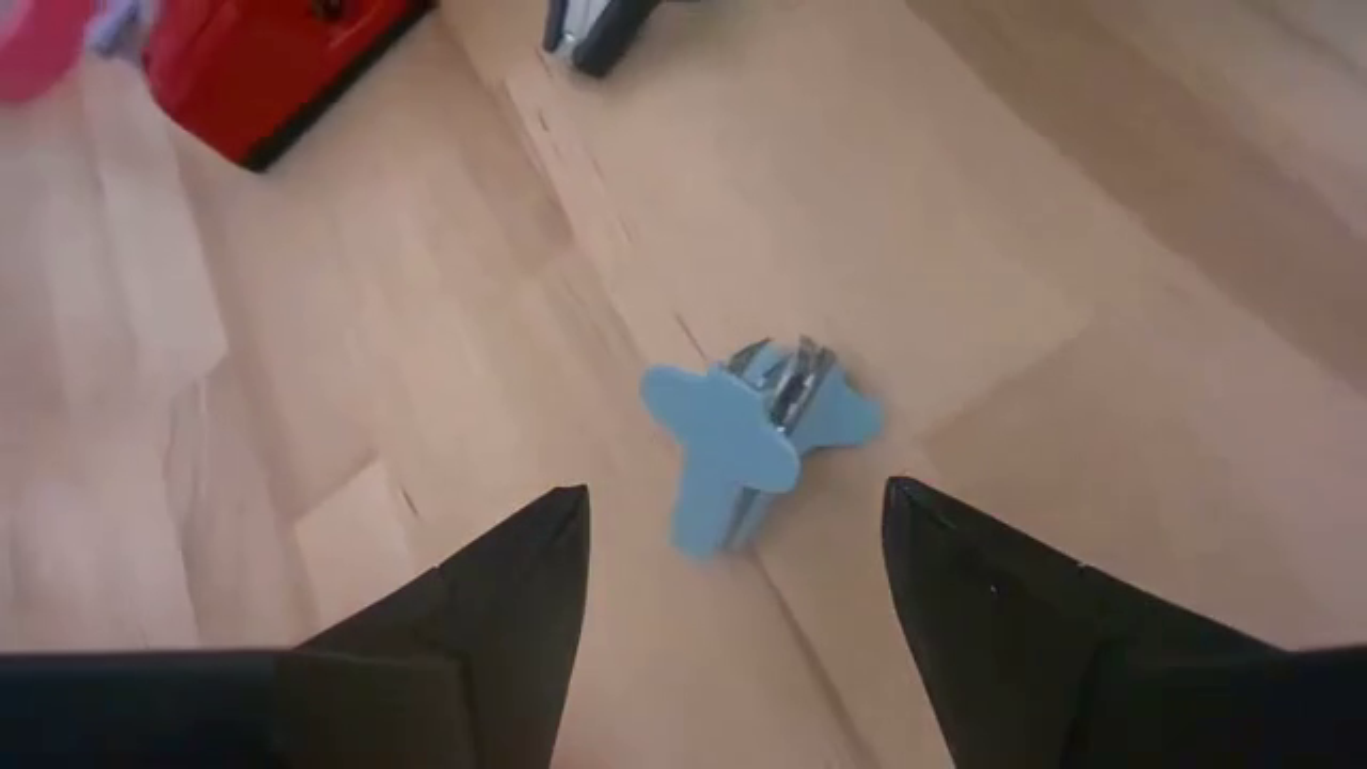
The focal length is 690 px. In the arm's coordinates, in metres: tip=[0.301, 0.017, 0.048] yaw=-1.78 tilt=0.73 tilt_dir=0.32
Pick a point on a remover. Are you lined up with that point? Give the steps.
Remover: pixel (761, 436)
Spot straight below the gripper: (828, 527)
Gap right in the picture ≈ -0.003 m
Gap up in the picture ≈ 0.015 m
Picture right, in the arm's axes = (cos(yaw), sin(yaw)) = (cos(-1.78), sin(-1.78)) = (-0.208, -0.978)
Picture up, in the arm's axes = (-sin(yaw), cos(yaw)) = (0.978, -0.208)
Move = gap right × picture right + gap up × picture up = -0.003 × (-0.208, -0.978) + 0.015 × (0.978, -0.208) = (0.015, 0.000) m
New position = tip + move = (0.301, 0.017) + (0.015, 0.000) = (0.316, 0.017) m
Length of the move = √(0.015² + 0.000²) = 0.015 m
Lined up (within 0.02 m)? 0.015 < 0.02, so yes
